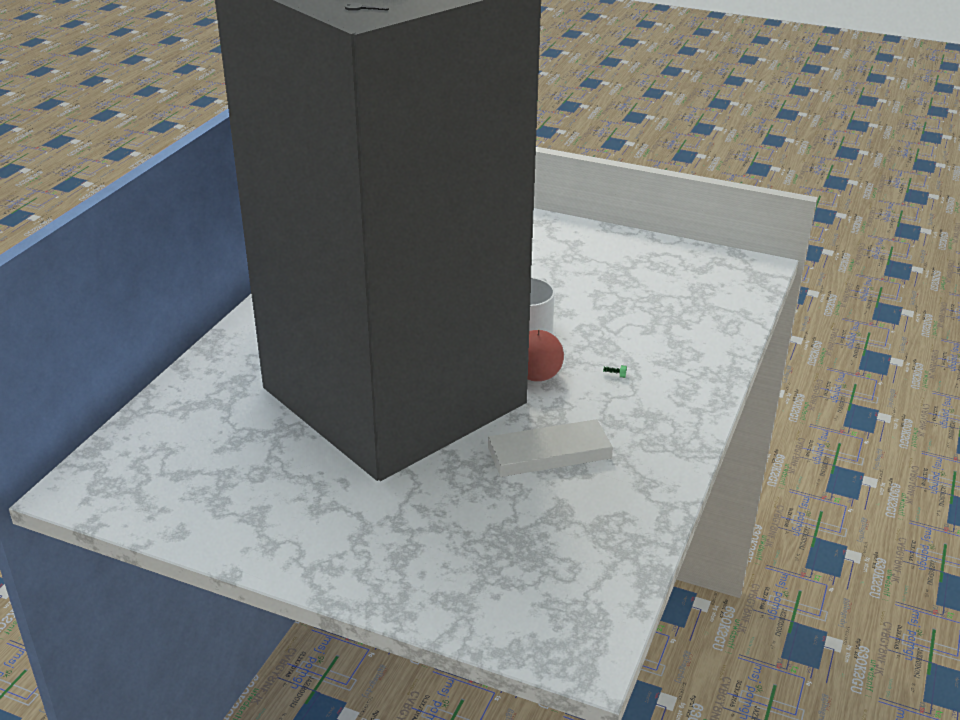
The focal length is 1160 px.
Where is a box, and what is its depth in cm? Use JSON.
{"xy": [549, 447], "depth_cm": 158.6}
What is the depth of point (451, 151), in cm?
137.7
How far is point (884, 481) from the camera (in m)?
2.861
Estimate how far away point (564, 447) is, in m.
1.586
